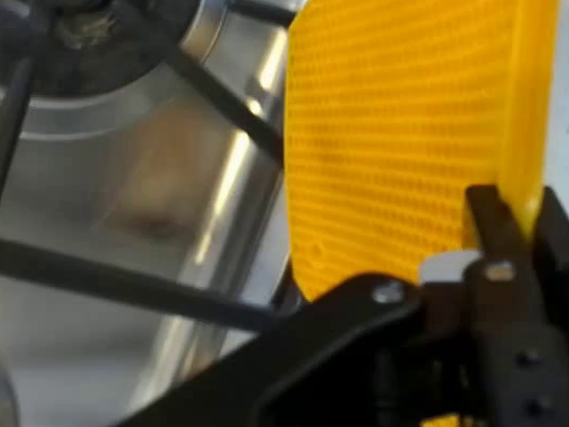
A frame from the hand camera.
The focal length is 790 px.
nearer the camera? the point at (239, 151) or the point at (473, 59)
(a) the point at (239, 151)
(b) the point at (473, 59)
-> b
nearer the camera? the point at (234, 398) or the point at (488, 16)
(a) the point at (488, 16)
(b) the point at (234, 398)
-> b
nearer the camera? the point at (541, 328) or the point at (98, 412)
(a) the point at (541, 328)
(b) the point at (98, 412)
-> a
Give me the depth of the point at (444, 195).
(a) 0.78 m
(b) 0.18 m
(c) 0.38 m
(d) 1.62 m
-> b
